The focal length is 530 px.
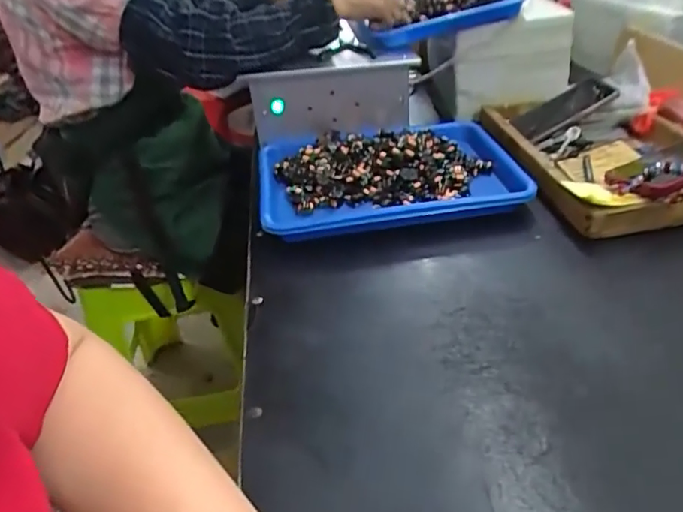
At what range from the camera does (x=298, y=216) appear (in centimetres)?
66.4

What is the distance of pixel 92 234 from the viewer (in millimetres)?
997

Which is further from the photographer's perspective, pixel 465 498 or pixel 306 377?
pixel 306 377

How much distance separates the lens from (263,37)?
0.726m

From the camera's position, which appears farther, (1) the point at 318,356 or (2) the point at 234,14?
(2) the point at 234,14

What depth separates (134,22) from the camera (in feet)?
2.373

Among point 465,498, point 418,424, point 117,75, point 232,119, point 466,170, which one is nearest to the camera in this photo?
point 465,498

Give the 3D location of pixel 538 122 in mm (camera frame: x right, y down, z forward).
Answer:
(332, -225, 867)

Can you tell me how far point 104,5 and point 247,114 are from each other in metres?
1.498

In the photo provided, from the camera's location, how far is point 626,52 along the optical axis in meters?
0.912

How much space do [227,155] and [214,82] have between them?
280mm

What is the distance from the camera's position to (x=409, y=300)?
539 mm

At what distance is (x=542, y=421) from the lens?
0.397 m

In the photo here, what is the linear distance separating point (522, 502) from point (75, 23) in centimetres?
76.1

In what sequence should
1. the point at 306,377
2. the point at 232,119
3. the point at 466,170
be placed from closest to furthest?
the point at 306,377 → the point at 466,170 → the point at 232,119

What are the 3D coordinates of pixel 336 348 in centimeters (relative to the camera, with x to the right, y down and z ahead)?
(-0.4, 8.6, 49.1)

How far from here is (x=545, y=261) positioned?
55.4 cm

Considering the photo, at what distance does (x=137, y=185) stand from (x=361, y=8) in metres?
0.463

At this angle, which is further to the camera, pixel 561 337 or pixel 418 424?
pixel 561 337

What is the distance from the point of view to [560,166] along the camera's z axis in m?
0.713

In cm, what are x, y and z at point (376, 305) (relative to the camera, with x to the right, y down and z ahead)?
(3.6, 5.0, 53.8)

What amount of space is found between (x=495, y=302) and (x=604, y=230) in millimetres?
177

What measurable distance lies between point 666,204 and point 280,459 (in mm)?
492
